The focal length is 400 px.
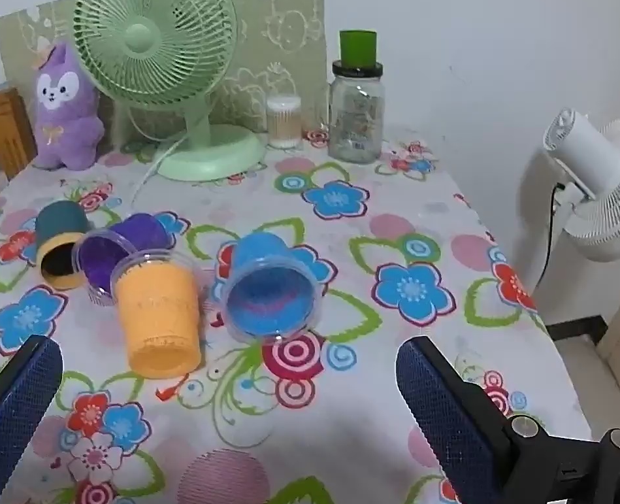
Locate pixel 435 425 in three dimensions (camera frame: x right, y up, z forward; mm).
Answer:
(34, -44, 93)

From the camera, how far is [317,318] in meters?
0.34

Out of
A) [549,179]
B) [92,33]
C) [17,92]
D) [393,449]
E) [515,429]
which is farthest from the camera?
[549,179]

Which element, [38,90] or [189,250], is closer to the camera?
[189,250]

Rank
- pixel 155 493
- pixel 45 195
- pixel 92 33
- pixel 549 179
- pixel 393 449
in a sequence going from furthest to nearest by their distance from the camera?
pixel 549 179 > pixel 45 195 > pixel 92 33 > pixel 393 449 > pixel 155 493

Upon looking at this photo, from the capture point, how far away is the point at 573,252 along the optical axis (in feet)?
2.64

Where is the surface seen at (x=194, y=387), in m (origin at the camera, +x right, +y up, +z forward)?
(-0.083, -0.103, 0.281)

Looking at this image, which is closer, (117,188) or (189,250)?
(189,250)

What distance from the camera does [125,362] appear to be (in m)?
0.29

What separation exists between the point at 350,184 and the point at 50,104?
48.2cm

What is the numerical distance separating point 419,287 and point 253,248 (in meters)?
0.16

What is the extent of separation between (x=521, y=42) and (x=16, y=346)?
889 millimetres

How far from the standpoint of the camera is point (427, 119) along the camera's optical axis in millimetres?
692

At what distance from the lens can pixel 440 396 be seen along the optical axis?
0.304 feet

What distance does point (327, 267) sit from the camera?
396mm

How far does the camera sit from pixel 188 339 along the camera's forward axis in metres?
0.27

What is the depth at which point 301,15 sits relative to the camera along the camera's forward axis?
0.56 meters

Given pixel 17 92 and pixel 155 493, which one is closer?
pixel 155 493

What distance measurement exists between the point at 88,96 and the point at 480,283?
0.61 metres

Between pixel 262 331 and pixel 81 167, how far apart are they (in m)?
0.46

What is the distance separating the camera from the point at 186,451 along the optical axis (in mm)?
239

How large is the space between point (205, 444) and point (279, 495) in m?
0.06

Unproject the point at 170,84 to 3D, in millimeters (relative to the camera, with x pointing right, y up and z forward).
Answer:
(-157, 197, 420)
